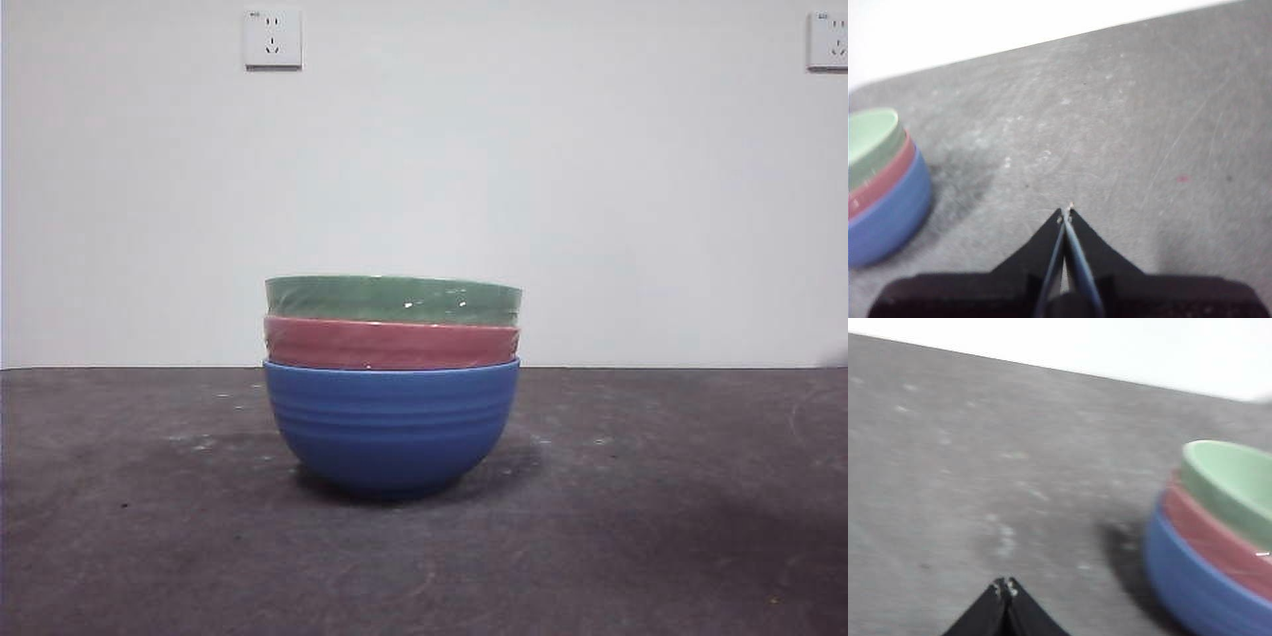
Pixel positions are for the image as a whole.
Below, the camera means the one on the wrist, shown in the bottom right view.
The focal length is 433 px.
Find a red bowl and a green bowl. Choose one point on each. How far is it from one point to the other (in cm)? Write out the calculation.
Red bowl: at (1227, 547), depth ≈ 25.2 cm
Green bowl: at (1252, 487), depth ≈ 35.4 cm
Gap across the image ≈ 8.2 cm
Depth gap = 35.4 - 25.2 = 10.2 cm
Straight-line distance = √(gap across the image² + depth gap²) = √(8.2² + 10.2²) = 13.1 cm
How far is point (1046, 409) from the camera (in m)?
0.640
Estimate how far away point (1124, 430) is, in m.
0.655
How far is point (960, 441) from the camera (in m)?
0.486
